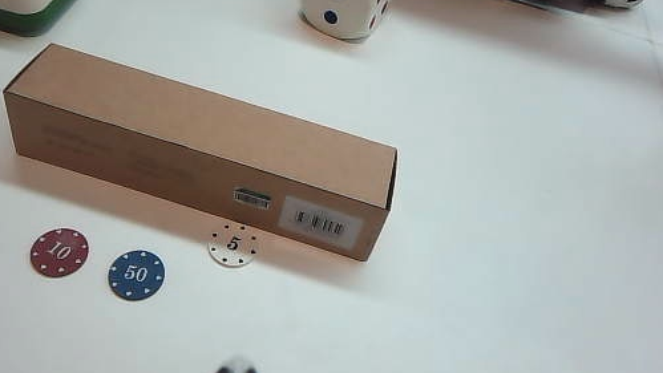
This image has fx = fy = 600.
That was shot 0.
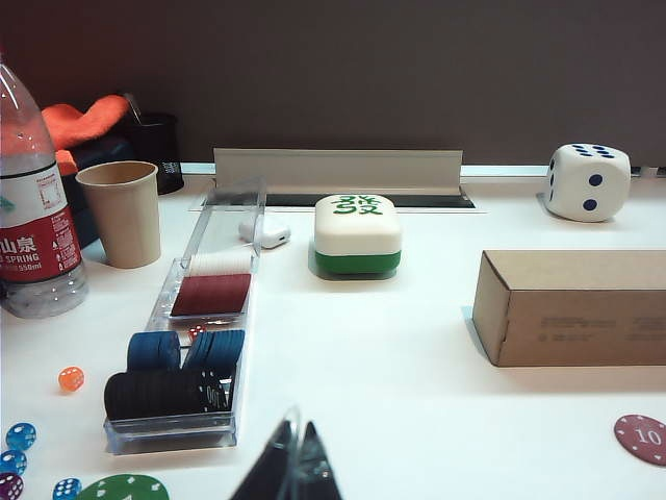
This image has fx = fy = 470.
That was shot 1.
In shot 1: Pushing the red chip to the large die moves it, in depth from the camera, farther
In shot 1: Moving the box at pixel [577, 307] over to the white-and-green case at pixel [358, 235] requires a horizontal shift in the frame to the left.
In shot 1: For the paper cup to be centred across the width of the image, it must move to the right.
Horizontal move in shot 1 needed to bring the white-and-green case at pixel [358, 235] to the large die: right.
